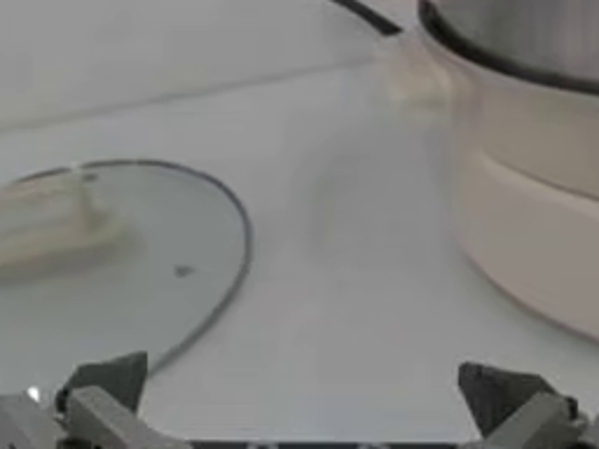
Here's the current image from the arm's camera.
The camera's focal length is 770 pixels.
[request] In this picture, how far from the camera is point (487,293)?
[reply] It's 44.4 centimeters away.
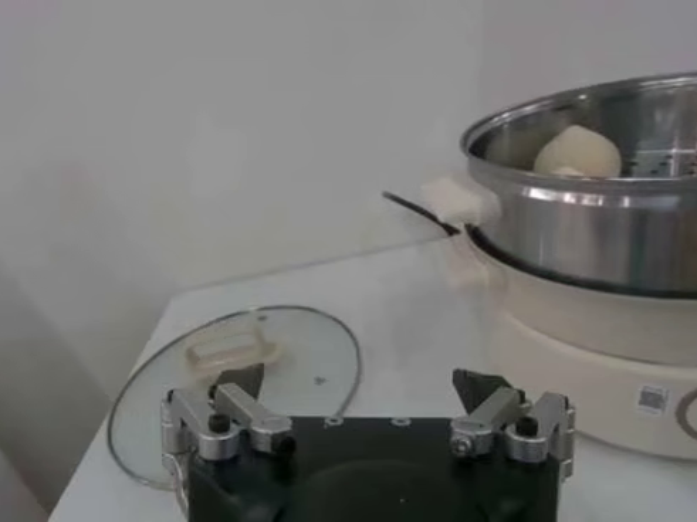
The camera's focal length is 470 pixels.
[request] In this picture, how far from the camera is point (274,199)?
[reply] It's 68.1 centimeters away.
